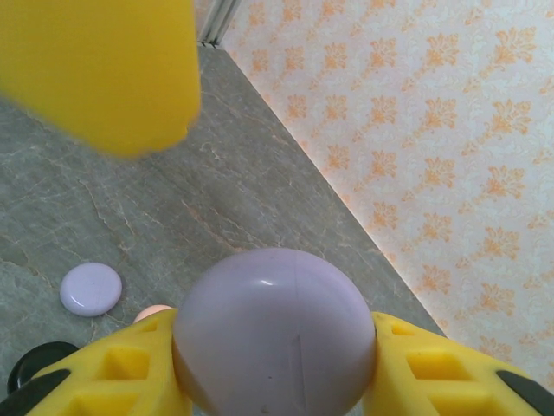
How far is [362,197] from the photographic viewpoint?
0.652 m

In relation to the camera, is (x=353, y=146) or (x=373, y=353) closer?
(x=373, y=353)

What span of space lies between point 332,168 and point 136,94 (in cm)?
63.3

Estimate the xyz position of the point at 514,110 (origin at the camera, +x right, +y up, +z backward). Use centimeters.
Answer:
(33.4, 13.5, -47.8)

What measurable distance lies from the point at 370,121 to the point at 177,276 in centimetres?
43.5

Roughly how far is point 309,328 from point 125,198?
37.5 cm

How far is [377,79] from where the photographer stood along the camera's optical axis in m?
0.592

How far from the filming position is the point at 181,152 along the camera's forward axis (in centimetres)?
49.0

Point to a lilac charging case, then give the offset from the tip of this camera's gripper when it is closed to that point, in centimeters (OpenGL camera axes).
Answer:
(275, 329), offset (-0.1, 1.0, 2.4)

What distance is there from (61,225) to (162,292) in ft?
0.392

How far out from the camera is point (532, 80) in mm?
460

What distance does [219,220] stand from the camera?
451 millimetres

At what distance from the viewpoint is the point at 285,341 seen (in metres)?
0.070

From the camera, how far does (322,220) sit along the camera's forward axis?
577 mm

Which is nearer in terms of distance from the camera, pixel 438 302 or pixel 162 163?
pixel 162 163

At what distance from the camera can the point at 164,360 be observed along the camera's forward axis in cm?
6.9

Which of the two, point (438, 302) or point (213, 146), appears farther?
point (438, 302)

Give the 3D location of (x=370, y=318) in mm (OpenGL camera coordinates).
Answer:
(21, -26, -78)
